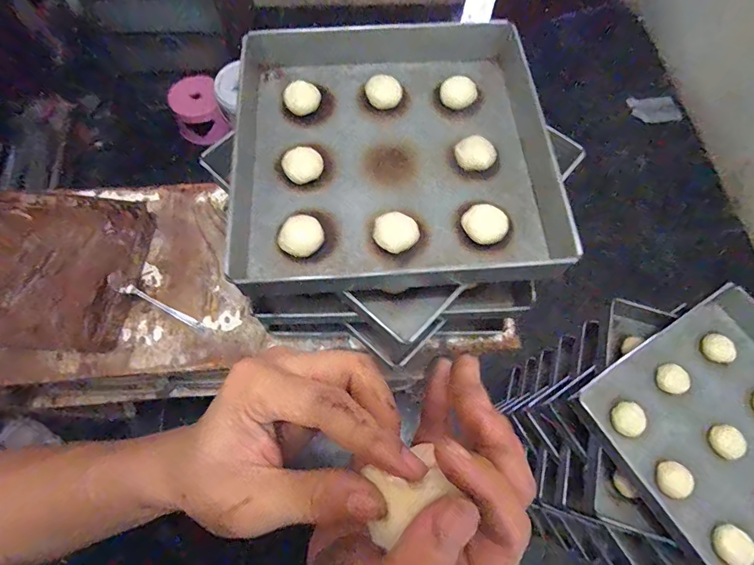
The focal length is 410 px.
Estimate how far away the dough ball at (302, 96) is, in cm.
61.4
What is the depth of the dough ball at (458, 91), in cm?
63.0
